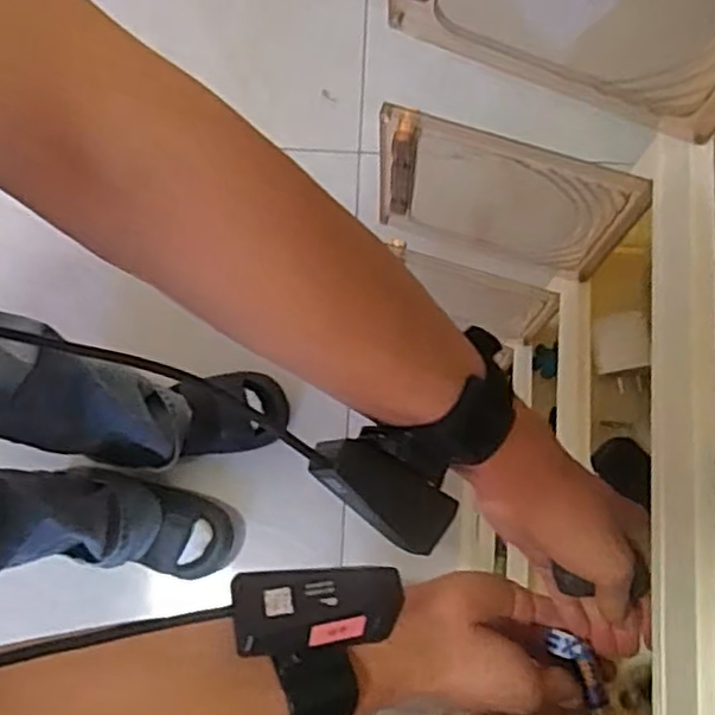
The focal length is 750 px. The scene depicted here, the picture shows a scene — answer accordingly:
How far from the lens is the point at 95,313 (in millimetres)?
1209

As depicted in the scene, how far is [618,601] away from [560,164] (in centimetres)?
23.3

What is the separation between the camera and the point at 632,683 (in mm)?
473

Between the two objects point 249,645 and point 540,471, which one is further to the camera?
point 540,471

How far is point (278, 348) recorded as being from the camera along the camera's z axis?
309mm

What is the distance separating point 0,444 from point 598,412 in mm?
716

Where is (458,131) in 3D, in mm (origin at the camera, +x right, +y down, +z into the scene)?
(54, -121, 402)

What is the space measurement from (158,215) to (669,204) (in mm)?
238

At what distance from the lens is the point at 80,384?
2.794ft

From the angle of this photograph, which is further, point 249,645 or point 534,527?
point 534,527

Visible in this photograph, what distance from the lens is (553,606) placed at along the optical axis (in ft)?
1.475

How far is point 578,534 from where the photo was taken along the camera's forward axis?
37.8cm

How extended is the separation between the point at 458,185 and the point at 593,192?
0.282 feet

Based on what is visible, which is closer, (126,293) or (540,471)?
(540,471)

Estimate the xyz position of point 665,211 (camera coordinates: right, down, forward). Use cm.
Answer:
(14.8, -7.0, 35.6)

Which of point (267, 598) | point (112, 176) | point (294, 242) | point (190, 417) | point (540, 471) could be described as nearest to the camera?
point (112, 176)

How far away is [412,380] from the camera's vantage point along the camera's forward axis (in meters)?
0.321

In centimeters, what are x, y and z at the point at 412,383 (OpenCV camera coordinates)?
(2.4, 1.1, 32.3)

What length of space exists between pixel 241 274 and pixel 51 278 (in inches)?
40.19

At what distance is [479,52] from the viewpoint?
13.58 inches

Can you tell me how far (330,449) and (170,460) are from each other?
77.9cm

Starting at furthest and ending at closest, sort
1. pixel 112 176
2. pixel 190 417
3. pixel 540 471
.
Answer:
pixel 190 417, pixel 540 471, pixel 112 176

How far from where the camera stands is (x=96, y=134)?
0.754ft
